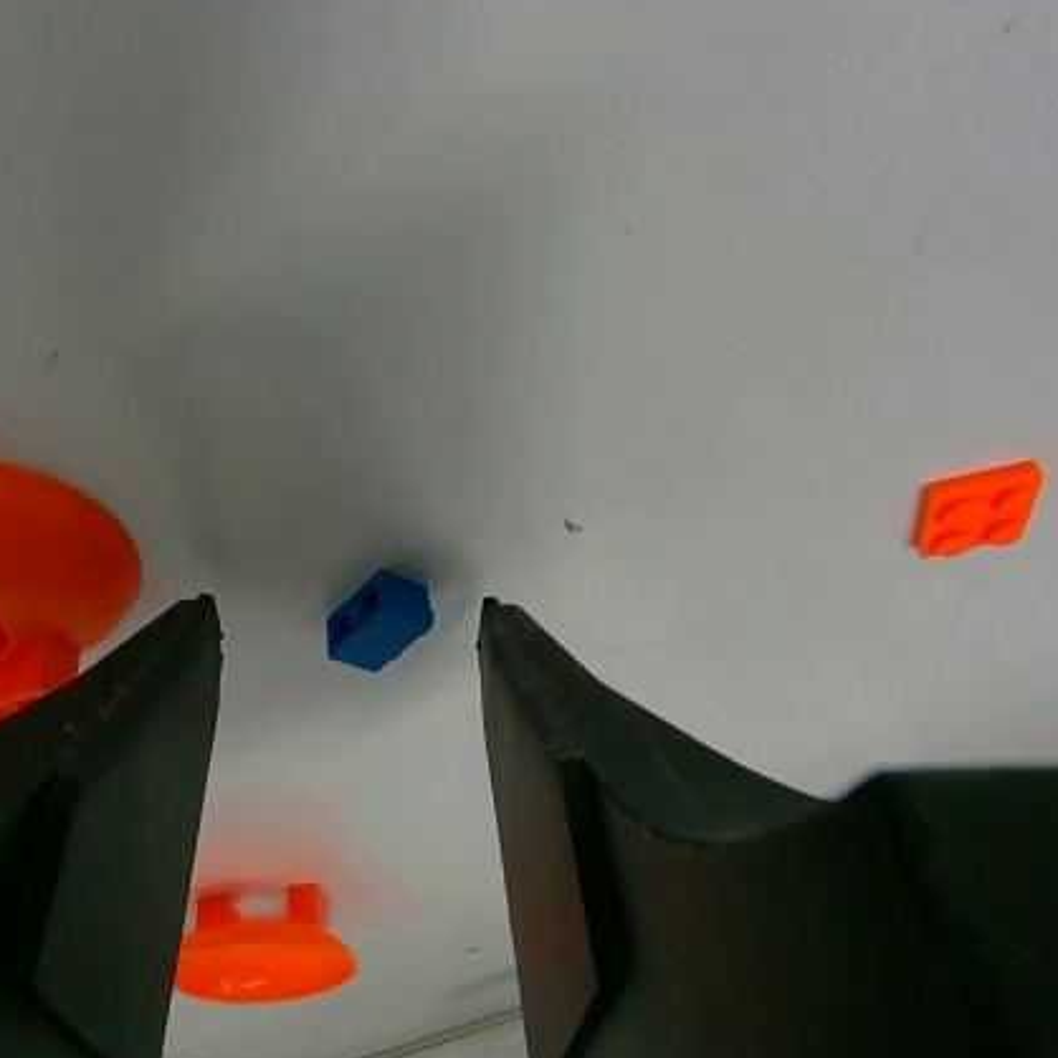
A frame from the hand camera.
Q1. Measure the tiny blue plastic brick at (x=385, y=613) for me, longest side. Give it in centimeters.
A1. 2

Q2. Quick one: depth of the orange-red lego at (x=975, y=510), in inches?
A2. 6

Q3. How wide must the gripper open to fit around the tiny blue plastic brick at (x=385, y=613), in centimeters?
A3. 1

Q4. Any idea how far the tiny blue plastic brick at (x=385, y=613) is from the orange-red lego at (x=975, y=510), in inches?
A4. 4

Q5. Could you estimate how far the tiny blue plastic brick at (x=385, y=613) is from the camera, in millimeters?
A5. 154

